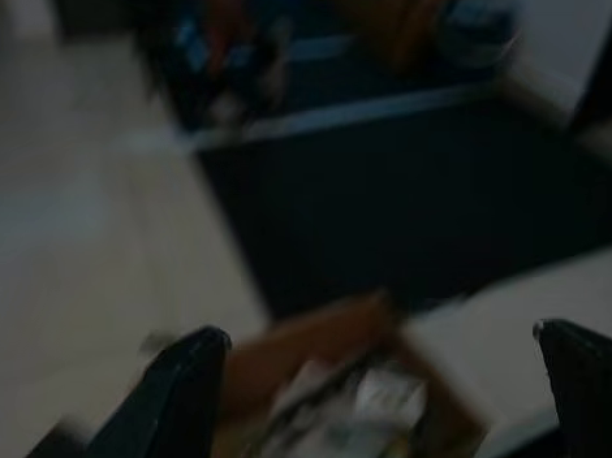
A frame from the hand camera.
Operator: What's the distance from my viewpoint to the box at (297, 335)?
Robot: approx. 88.5 cm
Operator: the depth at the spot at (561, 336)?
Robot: approx. 10.5 cm
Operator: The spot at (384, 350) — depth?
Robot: approx. 93.8 cm
